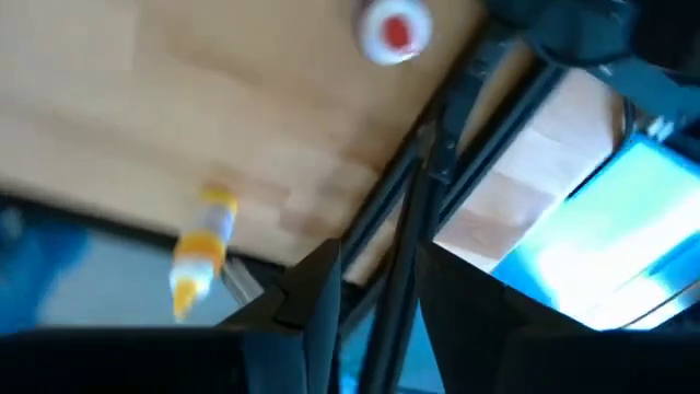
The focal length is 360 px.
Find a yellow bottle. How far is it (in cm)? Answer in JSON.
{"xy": [200, 250], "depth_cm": 25.4}
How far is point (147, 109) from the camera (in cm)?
26.9
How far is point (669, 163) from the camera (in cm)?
32.7
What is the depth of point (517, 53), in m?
0.256
